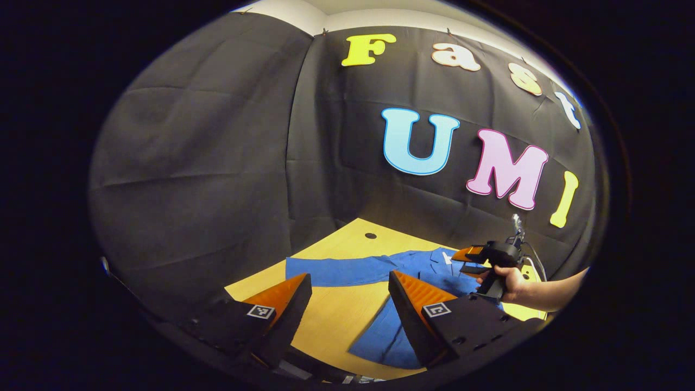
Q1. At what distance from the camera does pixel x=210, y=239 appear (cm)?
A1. 54.0

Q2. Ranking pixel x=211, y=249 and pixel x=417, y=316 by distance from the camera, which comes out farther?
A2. pixel x=211, y=249

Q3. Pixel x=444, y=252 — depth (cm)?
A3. 59.9

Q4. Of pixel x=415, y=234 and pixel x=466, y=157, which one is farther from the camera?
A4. pixel x=415, y=234

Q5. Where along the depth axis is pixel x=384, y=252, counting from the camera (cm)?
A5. 59.9

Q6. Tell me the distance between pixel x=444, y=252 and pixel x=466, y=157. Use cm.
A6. 43.8

